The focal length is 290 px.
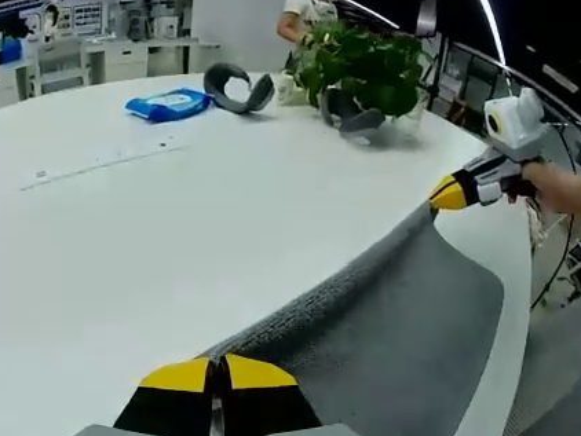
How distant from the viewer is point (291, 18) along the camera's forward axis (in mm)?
1405

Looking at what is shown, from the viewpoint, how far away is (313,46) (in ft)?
2.31

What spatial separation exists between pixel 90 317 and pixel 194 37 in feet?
12.63

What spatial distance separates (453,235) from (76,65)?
270.1cm

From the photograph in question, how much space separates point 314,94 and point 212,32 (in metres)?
3.04

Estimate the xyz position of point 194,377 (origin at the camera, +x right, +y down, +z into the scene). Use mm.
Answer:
(-30, 55, 84)

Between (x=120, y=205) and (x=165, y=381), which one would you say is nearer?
(x=165, y=381)

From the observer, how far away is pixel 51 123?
43.8 cm

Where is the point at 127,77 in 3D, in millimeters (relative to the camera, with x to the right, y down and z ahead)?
(-1382, -1284, 2078)

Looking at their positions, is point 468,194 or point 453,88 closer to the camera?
point 468,194

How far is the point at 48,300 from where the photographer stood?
168mm

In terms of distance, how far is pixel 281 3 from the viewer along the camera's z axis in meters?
2.76

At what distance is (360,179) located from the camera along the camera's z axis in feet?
1.56

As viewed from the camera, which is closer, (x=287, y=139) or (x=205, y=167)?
(x=205, y=167)

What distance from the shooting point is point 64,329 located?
156mm

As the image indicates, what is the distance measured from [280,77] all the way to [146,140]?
0.46m

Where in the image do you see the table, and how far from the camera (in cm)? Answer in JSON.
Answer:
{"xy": [46, 289], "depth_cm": 17.4}

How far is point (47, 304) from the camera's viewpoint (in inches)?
6.47
